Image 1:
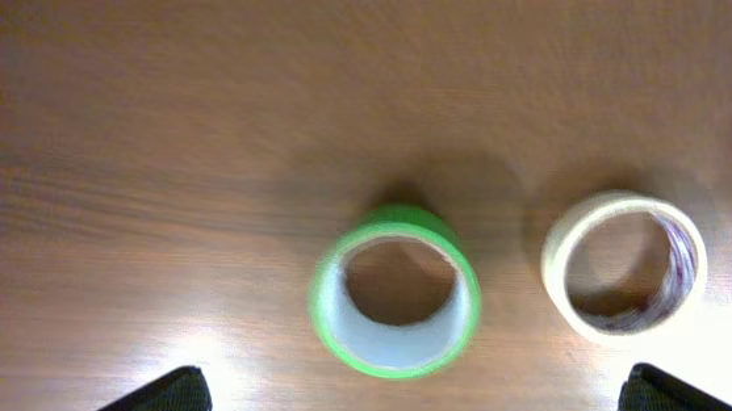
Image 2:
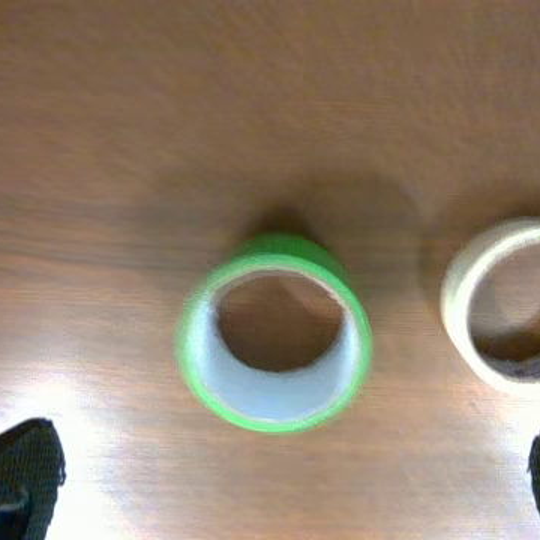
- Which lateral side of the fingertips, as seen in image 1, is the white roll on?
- Right
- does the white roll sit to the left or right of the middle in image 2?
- Right
